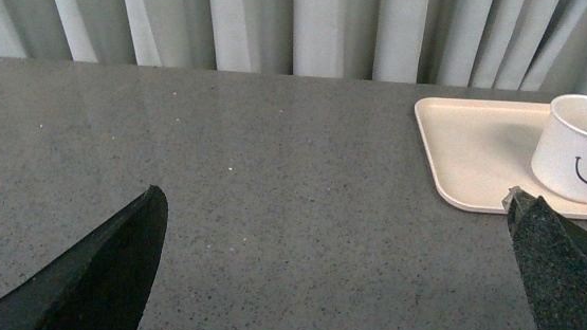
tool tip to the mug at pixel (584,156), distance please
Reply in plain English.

My estimate: 404 mm.

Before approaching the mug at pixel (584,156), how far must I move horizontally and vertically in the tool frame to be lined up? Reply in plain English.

Move 270 mm to the right and 166 mm down.

